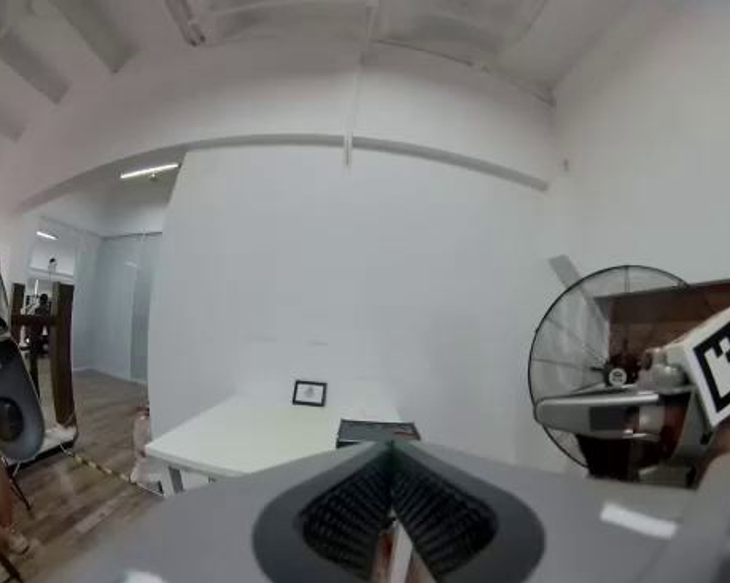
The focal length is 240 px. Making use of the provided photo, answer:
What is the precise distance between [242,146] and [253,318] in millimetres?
961

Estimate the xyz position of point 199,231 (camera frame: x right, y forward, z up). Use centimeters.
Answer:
(-83.9, 110.8, 32.8)

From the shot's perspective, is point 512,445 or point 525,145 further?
point 525,145

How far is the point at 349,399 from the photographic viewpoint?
1013 mm

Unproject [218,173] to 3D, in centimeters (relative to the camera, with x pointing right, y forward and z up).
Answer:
(-78.7, 116.6, 65.4)

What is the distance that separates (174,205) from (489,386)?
1.93 m

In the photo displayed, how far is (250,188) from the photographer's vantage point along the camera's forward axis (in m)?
1.16

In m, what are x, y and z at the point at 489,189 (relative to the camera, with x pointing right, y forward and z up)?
(0.686, 1.234, 0.596)

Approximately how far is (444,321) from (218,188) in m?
1.34

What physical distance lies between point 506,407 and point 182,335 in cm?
168.9

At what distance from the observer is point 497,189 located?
1239 mm

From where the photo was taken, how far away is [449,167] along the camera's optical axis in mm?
1239

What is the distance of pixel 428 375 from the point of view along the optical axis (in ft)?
3.44

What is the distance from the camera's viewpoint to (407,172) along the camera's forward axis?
3.988 ft

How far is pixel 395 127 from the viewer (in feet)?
3.94

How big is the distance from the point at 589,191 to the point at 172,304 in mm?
2391

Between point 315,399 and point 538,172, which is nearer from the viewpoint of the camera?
point 315,399

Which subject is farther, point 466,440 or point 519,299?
point 519,299

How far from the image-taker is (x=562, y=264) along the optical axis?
110.1 centimetres

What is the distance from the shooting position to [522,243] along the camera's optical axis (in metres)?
1.19

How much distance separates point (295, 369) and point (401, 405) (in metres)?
0.52
